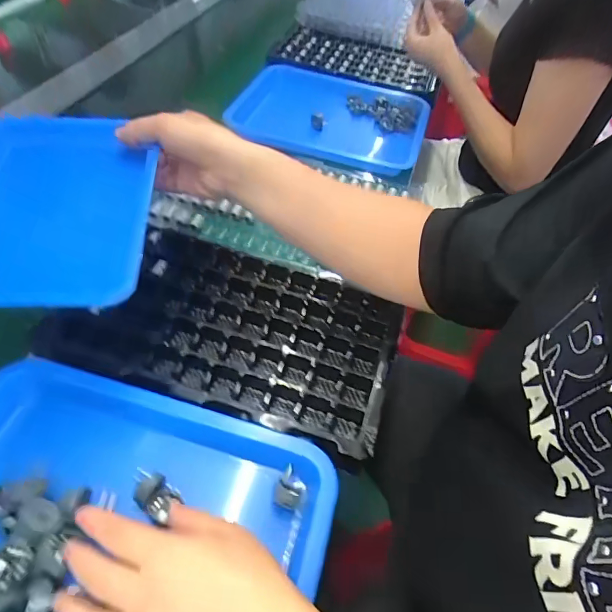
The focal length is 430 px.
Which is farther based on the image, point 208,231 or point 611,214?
point 208,231

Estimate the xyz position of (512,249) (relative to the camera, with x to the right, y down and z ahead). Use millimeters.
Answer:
(155, -42, 321)

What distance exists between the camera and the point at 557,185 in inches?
12.54

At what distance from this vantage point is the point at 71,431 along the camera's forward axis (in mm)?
404

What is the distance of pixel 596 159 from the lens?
0.989 ft

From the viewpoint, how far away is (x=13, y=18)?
1.139 m

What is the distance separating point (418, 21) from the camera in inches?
30.36

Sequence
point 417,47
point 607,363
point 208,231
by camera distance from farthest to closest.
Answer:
1. point 417,47
2. point 208,231
3. point 607,363

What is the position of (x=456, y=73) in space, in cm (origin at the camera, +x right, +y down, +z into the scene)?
(35.7, -55.2, 101.6)

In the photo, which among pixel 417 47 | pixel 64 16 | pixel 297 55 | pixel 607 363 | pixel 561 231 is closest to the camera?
pixel 607 363

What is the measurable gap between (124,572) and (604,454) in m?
0.301

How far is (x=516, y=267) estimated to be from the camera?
319 mm

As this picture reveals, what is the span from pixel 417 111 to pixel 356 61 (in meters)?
0.226

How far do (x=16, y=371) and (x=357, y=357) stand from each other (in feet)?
1.110

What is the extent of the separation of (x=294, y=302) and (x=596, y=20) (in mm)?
643

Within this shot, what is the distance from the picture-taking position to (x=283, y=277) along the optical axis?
20.83 inches

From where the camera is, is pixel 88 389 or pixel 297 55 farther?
pixel 297 55

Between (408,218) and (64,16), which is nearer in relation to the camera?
(408,218)

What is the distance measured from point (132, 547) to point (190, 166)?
328mm

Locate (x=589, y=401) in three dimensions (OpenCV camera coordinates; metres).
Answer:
(0.172, 0.058, 0.259)

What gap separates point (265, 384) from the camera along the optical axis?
17.22 inches

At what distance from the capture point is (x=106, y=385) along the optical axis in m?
0.405
